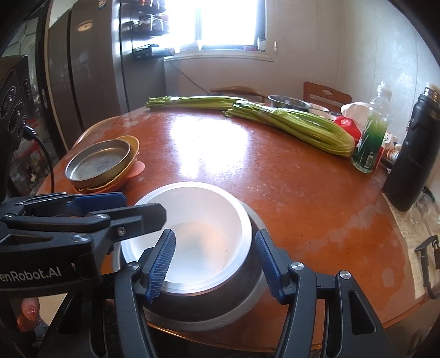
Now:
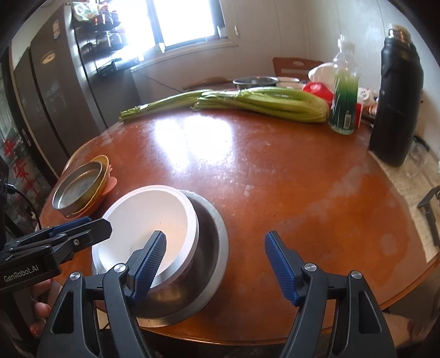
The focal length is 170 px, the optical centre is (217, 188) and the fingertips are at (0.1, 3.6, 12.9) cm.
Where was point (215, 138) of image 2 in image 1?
[247, 148]
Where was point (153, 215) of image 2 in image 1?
[192, 213]
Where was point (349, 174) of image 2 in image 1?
[364, 210]
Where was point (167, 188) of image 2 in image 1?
[218, 189]
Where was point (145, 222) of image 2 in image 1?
[180, 219]
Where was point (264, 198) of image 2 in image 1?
[294, 217]
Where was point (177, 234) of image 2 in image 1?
[211, 236]
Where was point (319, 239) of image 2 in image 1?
[336, 263]
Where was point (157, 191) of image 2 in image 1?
[206, 189]
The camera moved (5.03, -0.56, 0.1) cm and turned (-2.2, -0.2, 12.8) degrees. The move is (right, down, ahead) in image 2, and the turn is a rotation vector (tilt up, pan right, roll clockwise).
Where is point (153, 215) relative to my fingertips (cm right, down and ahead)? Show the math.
In image 1: (192, 213)
Lens distortion: too large to triangulate
Depth: about 17.4 cm
Right of the camera: about -6.9 cm
Down from the camera: about 2.9 cm
Offset = (right, down, depth) - fingertips = (-6.9, 2.9, 17.4) - (0.1, 3.6, 12.9) = (-7.0, -0.7, 4.5) cm
Between the fingers? no
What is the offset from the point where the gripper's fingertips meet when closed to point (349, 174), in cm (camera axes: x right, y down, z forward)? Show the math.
In image 1: (364, 210)
Lens distortion: too large to triangulate
Depth: about 21.4 cm
Right of the camera: about 21.5 cm
Down from the camera: about -2.3 cm
Offset = (right, down, depth) - fingertips = (21.5, -2.3, 21.4) - (0.1, 3.6, 12.9) = (21.4, -5.9, 8.5) cm
Between the fingers? no
